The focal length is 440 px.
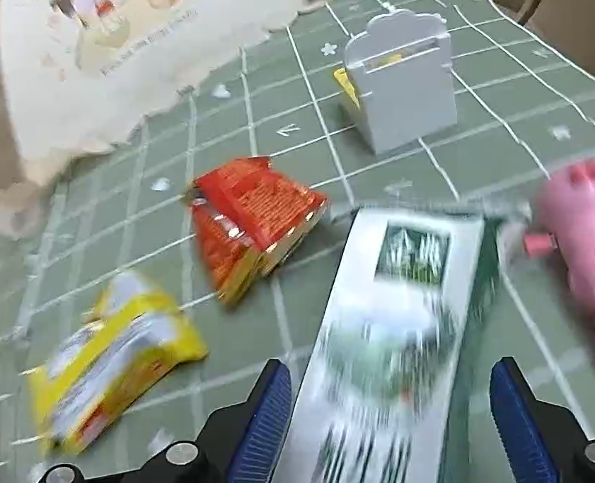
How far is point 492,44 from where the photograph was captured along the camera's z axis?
29.5 centimetres

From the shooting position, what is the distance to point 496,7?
0.336 m

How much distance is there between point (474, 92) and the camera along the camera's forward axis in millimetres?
261

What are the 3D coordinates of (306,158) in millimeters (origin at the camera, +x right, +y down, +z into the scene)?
(5, -52, 271)

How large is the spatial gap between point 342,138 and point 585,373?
197mm

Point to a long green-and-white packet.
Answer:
(390, 351)

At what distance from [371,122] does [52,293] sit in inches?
9.90

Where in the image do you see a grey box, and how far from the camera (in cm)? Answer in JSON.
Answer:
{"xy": [404, 96], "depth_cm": 22.8}

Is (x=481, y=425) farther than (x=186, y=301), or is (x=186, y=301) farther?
(x=186, y=301)

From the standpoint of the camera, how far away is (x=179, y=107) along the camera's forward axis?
1.275 feet

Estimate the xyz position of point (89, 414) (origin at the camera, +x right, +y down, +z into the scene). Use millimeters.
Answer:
(-106, 81, 186)

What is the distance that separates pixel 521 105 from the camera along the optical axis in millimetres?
238

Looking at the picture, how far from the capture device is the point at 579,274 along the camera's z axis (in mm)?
148

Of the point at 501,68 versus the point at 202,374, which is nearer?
the point at 202,374

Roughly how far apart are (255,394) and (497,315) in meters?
0.112

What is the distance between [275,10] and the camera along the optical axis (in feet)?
1.473

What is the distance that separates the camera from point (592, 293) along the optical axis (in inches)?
5.59

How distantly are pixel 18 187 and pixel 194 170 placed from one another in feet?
0.653

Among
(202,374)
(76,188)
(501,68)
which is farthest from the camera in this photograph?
(76,188)
